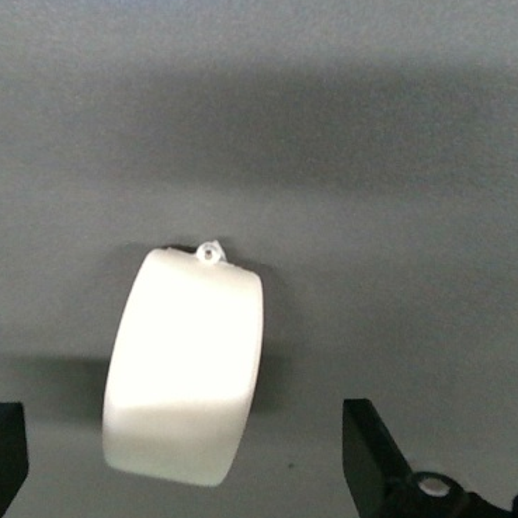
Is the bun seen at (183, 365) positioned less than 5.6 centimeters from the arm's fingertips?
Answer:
Yes.
